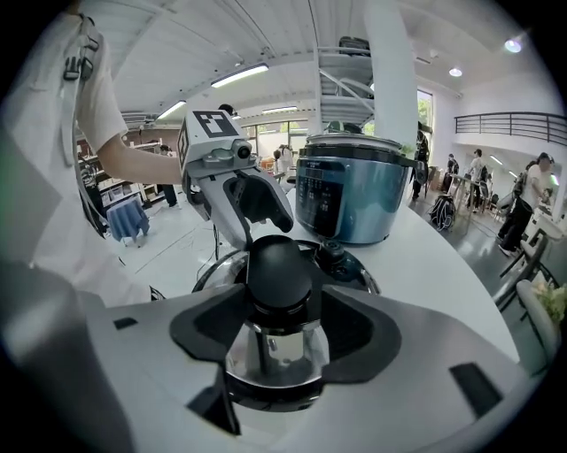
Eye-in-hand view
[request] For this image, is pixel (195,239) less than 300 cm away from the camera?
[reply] Yes.
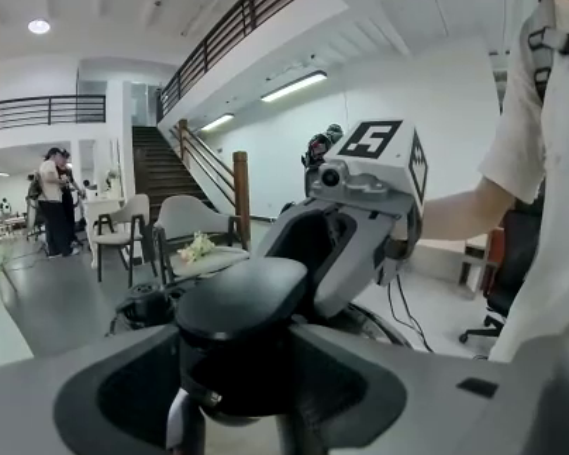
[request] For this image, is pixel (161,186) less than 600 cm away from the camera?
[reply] Yes.
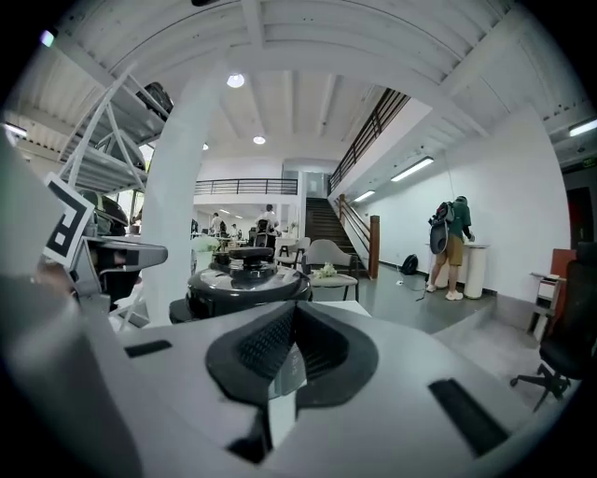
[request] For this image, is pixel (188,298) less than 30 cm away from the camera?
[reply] Yes.
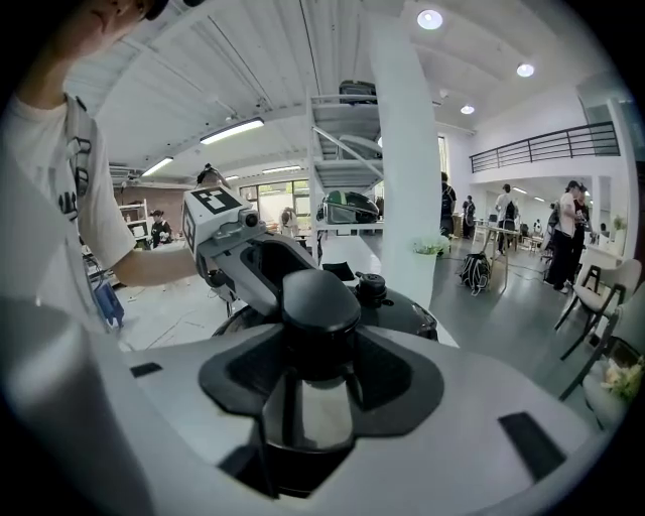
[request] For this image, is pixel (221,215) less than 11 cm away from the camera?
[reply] No.
